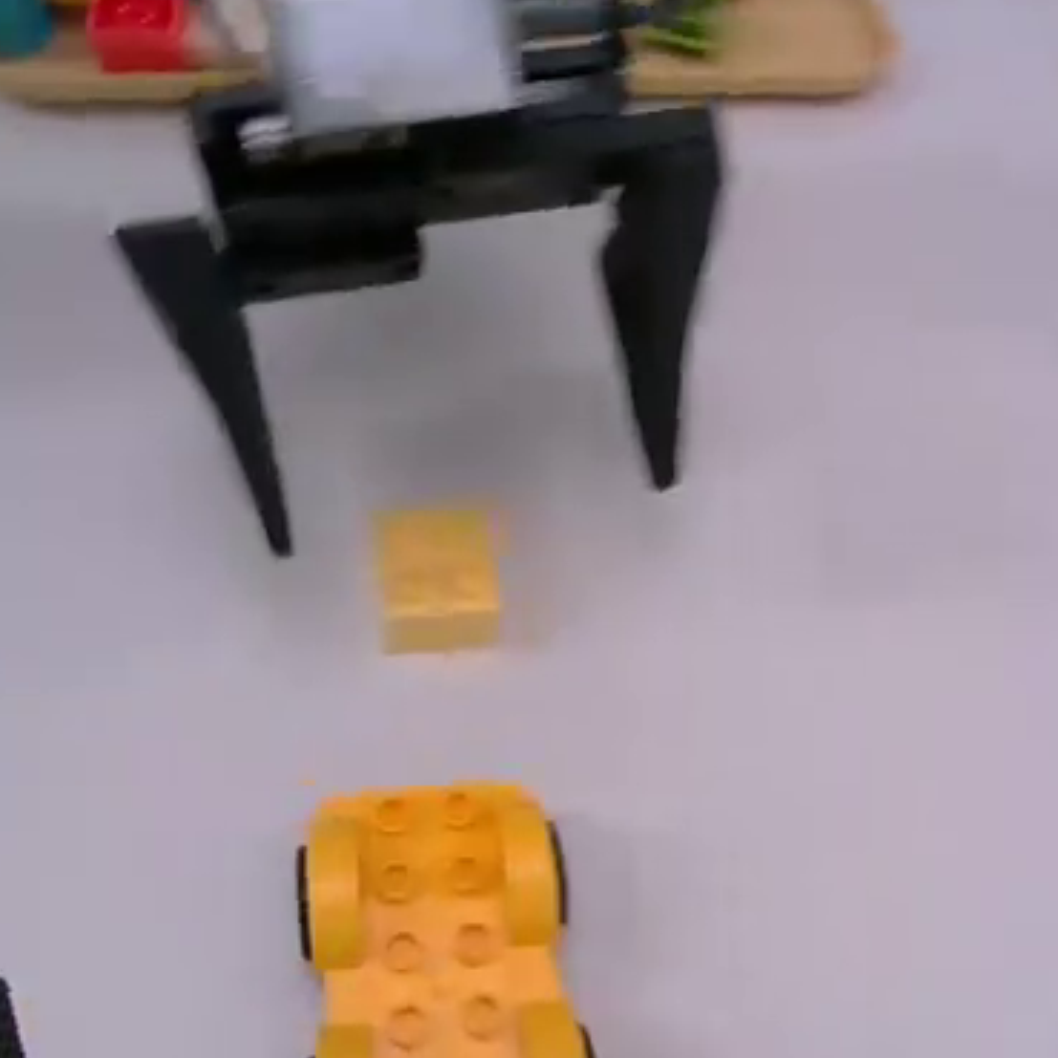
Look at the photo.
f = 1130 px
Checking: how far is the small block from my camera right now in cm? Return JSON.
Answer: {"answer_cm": 30.2}
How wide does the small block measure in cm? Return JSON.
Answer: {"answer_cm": 3.3}
